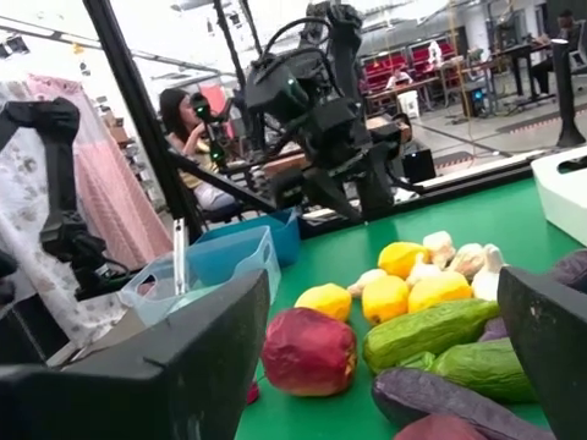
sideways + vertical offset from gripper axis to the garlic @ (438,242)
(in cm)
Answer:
Move the gripper 10.4 centimetres right and 15.5 centimetres down.
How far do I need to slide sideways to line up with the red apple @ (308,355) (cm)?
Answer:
Maybe 4.4 centimetres left.
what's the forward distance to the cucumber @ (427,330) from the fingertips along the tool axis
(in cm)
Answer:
Roughly 19.3 centimetres ahead of the tips.
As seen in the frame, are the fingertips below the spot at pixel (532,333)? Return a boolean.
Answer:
False.
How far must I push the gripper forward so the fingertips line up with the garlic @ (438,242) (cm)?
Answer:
About 38.1 centimetres, forward only.
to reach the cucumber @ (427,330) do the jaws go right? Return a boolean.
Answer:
True
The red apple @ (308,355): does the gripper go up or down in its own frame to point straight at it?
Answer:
Move down.
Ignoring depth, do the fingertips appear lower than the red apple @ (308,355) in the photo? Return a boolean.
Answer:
False.
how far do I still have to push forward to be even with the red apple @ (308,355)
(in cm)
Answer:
18.3 centimetres from the fingertips.
